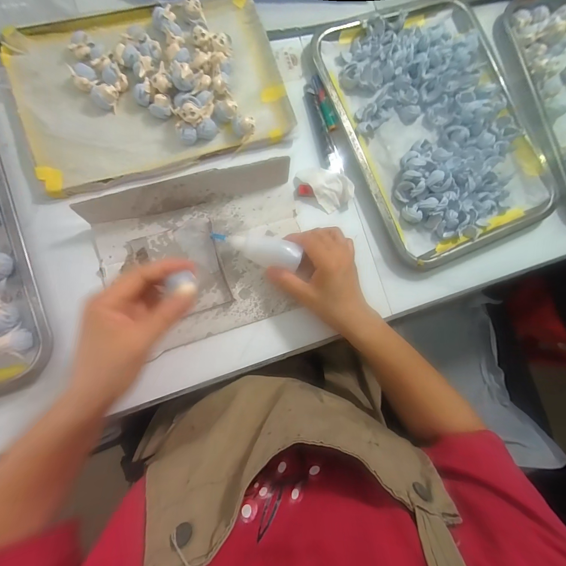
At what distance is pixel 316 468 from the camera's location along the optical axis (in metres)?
0.24

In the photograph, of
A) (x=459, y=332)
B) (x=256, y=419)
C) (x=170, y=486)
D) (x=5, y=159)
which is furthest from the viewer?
(x=459, y=332)

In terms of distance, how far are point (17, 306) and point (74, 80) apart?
0.26 m

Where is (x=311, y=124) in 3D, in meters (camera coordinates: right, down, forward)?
(0.036, -0.213, 0.373)

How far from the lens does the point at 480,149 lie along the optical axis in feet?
1.28

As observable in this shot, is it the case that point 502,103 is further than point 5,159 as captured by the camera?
Yes

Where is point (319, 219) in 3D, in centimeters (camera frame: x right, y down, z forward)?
(4.6, -8.4, 36.9)

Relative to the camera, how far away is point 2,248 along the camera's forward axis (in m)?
0.31

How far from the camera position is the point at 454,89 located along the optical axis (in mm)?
383

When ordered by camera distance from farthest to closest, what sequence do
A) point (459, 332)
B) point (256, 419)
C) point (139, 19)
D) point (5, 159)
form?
1. point (459, 332)
2. point (139, 19)
3. point (5, 159)
4. point (256, 419)

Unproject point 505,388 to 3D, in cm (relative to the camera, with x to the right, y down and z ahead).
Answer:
(55.0, 25.6, 74.5)

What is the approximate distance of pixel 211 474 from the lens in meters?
0.23

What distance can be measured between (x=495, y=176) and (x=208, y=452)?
0.47 meters

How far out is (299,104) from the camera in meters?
0.37

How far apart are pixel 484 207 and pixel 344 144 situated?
0.680 ft

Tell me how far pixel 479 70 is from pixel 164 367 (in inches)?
22.05

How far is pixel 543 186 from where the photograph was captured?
0.41m

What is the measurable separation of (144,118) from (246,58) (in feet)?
0.50

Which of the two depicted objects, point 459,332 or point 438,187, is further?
point 459,332

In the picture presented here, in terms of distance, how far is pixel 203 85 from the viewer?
1.075ft

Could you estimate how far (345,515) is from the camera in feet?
0.72

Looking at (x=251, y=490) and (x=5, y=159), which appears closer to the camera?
(x=251, y=490)

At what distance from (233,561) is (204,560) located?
0.063 feet
